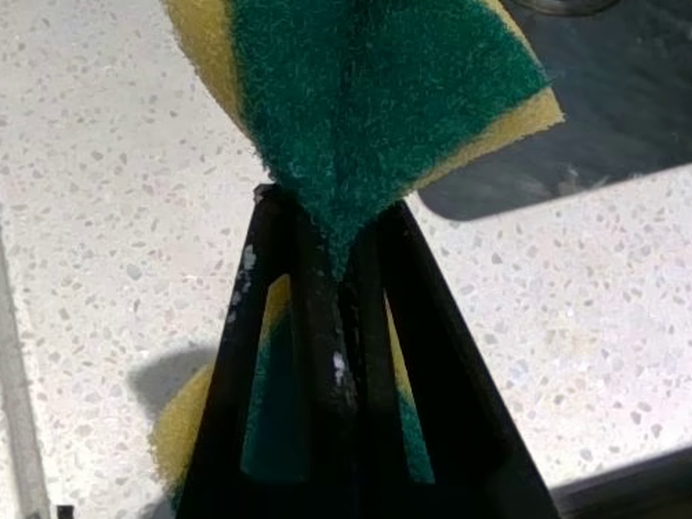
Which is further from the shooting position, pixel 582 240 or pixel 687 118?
pixel 687 118

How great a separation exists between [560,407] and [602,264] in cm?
5.8

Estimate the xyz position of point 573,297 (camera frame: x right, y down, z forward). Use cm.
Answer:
(7.9, 1.3, 32.7)

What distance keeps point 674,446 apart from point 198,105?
21.1 centimetres

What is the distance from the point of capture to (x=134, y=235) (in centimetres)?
32.6

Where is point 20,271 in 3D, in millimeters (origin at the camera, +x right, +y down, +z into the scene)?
(-118, 4, 315)

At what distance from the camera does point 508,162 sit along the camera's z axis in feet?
1.919

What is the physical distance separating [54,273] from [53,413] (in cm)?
5.1

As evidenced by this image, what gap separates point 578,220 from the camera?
0.340m

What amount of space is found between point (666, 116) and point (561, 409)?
0.364 meters

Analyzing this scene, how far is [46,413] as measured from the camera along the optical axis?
0.297 meters

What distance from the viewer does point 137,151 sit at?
0.341 meters

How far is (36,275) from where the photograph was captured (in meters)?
0.316

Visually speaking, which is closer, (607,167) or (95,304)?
(95,304)

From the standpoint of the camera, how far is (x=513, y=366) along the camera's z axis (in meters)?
0.311

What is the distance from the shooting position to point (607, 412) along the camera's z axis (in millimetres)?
311

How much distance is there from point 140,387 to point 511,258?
139 mm

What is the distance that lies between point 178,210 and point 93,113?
0.181 feet

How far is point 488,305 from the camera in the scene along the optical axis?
1.051 feet

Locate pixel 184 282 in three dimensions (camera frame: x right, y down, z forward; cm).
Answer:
(-5.8, 0.8, 32.1)
